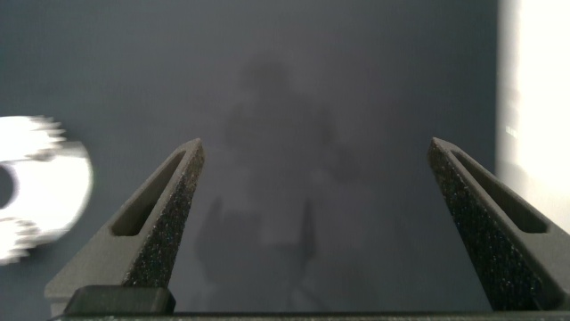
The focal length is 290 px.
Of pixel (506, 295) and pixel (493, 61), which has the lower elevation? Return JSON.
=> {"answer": "pixel (493, 61)"}
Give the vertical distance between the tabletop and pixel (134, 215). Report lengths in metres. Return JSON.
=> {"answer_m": 0.253}
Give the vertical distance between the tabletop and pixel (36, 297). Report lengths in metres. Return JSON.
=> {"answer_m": 0.018}
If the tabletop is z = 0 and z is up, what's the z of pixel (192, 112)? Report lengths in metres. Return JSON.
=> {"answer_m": 0.000}
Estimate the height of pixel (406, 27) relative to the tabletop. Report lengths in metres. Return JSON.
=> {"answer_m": 0.017}
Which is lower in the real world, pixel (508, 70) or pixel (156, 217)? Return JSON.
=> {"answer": "pixel (508, 70)"}
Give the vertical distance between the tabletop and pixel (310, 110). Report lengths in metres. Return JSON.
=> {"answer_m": 0.000}
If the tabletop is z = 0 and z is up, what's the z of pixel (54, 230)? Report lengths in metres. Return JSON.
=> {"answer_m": 0.017}
